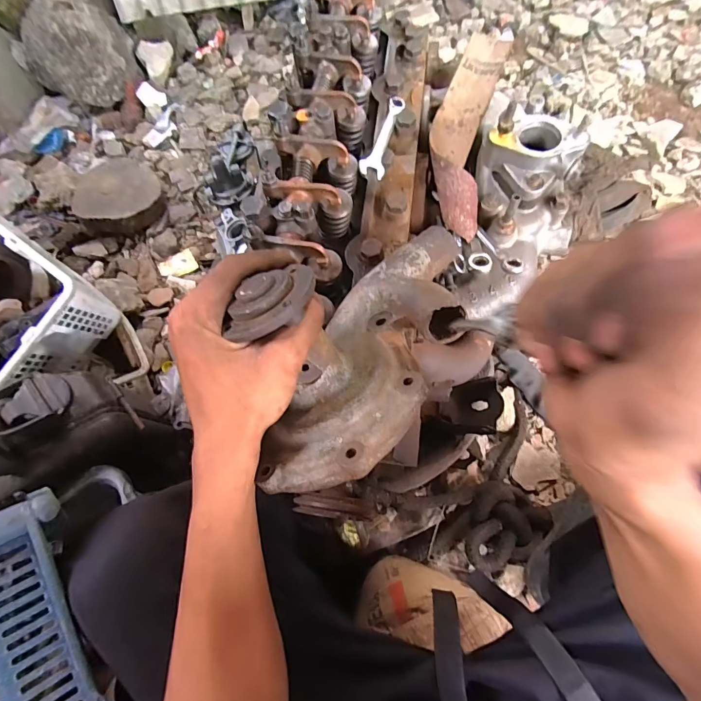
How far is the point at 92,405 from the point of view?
0.51 metres

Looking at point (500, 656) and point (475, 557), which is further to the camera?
point (475, 557)

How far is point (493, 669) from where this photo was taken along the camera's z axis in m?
0.35

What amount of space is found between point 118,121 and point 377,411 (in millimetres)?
1405

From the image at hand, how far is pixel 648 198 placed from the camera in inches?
40.01

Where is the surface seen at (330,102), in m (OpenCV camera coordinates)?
(-0.020, -0.237, 0.382)

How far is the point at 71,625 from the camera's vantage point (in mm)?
266

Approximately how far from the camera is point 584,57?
4.113 feet

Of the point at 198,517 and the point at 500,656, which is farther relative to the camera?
the point at 500,656

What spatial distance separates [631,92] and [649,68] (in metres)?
0.11

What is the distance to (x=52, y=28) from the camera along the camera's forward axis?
1034mm

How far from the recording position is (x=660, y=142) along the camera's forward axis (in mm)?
1095

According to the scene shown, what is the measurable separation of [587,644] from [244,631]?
0.980 feet

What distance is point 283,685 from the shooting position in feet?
0.83

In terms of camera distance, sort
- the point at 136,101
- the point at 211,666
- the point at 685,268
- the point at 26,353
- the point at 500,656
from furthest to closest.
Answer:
the point at 136,101, the point at 26,353, the point at 500,656, the point at 211,666, the point at 685,268

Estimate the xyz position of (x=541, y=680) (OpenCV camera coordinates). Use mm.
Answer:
(166, 287, 330)

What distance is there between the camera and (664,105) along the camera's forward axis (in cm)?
116.4

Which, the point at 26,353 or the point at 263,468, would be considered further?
the point at 26,353

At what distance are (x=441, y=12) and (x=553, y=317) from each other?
1.66m

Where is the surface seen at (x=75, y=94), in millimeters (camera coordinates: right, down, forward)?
(-795, -738, 1140)

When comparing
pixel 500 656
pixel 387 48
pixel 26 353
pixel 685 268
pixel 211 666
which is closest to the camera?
pixel 685 268

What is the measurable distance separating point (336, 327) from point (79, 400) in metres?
0.40

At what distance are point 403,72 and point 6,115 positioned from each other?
3.976 ft
